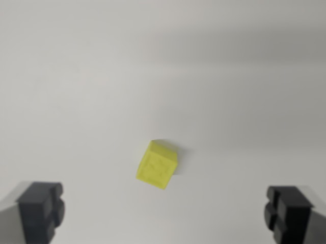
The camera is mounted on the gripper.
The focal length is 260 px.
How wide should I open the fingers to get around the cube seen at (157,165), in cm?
My estimate is 5.6 centimeters.

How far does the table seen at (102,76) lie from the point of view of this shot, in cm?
Maybe 44.1 centimeters.

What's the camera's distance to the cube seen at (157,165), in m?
Close to 0.427 meters.

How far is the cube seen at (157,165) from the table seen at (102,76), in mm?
approx 179 millimeters

